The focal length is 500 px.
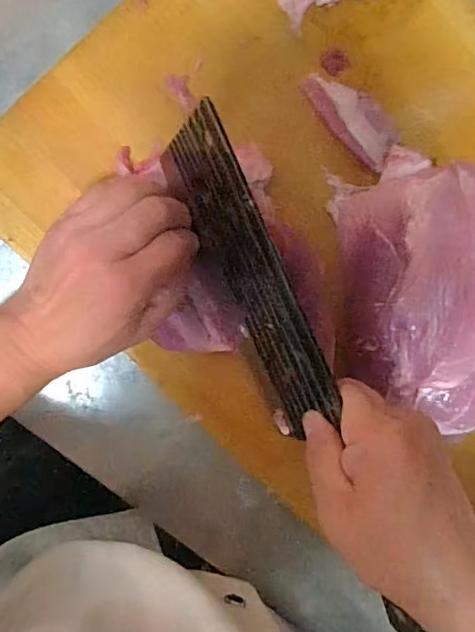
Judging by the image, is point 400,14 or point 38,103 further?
point 400,14

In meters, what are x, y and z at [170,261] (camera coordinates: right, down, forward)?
(-0.037, -0.030, 0.269)

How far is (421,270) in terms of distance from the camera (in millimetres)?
328

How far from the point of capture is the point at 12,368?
0.26 meters

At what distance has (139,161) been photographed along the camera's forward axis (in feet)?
1.04

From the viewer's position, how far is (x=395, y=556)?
0.724 feet

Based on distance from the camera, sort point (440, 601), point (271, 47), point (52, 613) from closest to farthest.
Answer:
point (440, 601) → point (52, 613) → point (271, 47)

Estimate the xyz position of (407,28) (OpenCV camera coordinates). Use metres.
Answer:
(0.120, -0.206, 0.357)

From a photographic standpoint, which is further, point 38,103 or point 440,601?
point 38,103

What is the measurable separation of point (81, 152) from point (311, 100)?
160mm

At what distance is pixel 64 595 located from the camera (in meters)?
0.31

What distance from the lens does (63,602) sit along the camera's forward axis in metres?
0.30

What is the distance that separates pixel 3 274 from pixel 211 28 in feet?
0.70

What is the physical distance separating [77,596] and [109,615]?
1.08 inches

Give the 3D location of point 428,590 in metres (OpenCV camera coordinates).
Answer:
(0.077, 0.111, 0.217)

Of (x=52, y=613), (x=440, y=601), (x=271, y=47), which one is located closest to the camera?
(x=440, y=601)

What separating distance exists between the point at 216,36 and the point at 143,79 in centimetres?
5.7

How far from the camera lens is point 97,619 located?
0.29 m

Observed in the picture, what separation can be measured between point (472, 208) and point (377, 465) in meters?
0.20

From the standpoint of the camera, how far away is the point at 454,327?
336 mm

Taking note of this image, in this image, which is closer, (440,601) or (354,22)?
(440,601)

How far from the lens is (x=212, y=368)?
13.76 inches

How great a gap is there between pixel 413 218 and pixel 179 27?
0.20 meters
